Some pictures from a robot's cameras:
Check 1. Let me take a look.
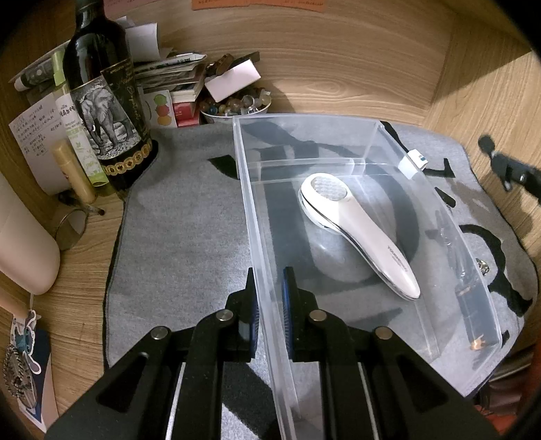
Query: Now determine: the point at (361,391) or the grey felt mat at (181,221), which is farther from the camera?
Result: the grey felt mat at (181,221)
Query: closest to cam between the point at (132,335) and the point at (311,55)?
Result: the point at (132,335)
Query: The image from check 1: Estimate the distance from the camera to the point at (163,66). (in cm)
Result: 18.1 centimetres
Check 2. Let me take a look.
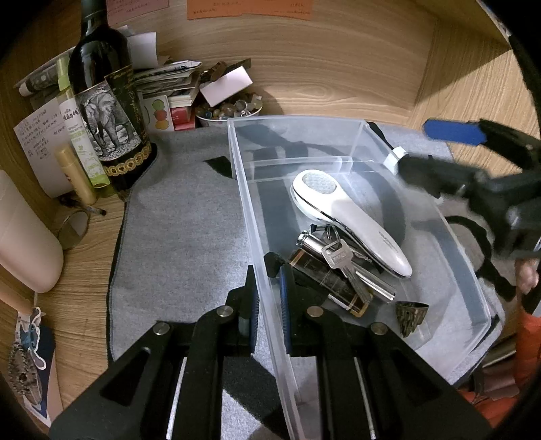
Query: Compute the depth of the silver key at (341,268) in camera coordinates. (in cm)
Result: 15.9 centimetres
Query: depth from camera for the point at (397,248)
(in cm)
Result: 16.8 centimetres
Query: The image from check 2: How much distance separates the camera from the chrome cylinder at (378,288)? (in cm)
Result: 15.3 centimetres
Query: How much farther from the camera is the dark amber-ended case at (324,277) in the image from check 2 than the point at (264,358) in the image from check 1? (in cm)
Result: 2.7 centimetres
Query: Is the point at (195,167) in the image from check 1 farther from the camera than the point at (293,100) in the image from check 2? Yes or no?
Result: no
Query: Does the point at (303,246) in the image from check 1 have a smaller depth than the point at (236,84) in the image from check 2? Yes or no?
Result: yes
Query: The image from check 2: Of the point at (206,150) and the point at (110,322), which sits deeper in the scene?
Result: the point at (206,150)
